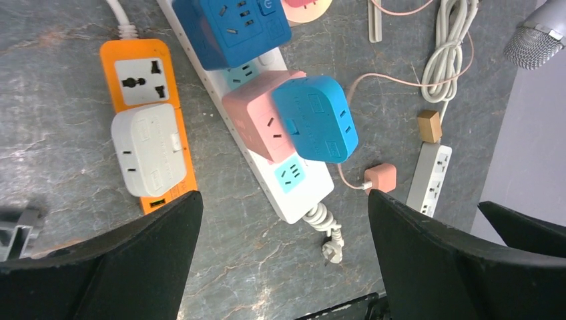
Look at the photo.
If a scanner read the photo column by column starting from the right, which would it reach first: the wooden block seen at column 429, row 117 or the white adapter seen at column 146, row 138?

The wooden block.

Starting from the middle of the photo, should the arm slide left or right to touch the white adapter seen at column 146, row 138?

Left.

Trading the positions of the wooden block seen at column 429, row 117 and the pink adapter seen at column 248, row 103, which of them, the pink adapter seen at column 248, row 103 or the wooden block seen at column 429, row 117, moves to the right?

The pink adapter.

